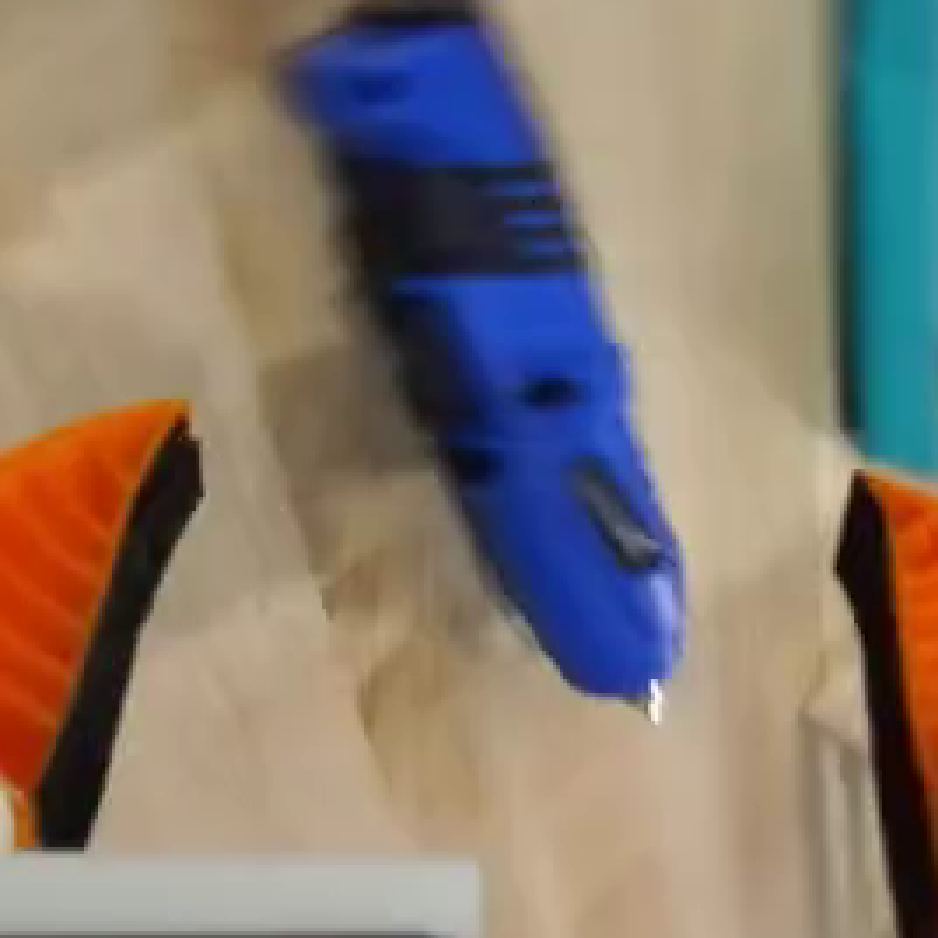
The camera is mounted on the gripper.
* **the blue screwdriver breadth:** 4.8 centimetres
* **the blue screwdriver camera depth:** 27.4 centimetres
